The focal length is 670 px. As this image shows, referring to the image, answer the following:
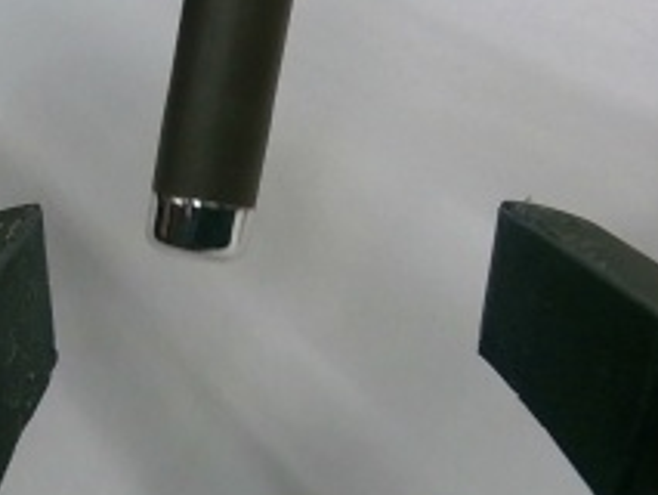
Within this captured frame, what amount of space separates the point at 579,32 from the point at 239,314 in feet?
0.680

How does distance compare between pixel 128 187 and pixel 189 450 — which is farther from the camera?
pixel 128 187

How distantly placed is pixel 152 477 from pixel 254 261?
72mm

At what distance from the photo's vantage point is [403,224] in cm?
21.9

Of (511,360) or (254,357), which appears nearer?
(511,360)

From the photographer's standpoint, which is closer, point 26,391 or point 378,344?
point 26,391

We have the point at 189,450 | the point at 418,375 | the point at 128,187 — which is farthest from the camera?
the point at 128,187

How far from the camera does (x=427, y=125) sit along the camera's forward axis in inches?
10.00

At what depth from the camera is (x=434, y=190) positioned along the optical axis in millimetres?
230

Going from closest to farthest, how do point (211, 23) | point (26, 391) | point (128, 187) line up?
point (26, 391)
point (211, 23)
point (128, 187)

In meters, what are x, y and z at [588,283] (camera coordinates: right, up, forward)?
(0.032, -0.005, 0.089)

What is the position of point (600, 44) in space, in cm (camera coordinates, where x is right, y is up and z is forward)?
(11.1, 8.4, 30.1)

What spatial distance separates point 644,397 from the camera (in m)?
0.080

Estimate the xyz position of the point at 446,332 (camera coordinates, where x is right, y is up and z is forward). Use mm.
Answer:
(31, -24, 192)

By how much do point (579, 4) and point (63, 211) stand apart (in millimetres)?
247

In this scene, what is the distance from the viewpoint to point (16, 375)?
3.32 inches

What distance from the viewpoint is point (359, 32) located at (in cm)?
29.3

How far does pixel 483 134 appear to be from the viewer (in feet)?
0.831

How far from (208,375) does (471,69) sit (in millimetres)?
173

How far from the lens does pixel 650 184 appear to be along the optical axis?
242 mm

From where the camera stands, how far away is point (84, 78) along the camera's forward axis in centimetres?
25.5

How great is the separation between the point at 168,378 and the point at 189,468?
26 mm

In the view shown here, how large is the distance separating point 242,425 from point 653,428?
0.106 m
